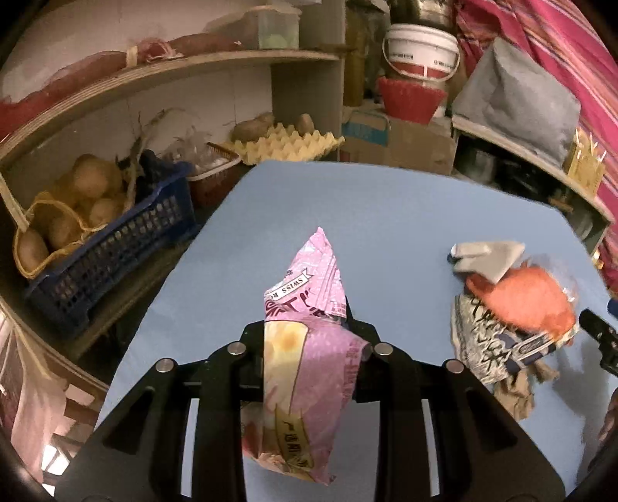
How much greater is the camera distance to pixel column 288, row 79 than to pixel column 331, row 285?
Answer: 52.8 cm.
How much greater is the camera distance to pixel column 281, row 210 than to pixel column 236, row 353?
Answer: 23.7 cm.
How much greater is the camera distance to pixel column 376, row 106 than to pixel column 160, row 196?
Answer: 41.3 cm.
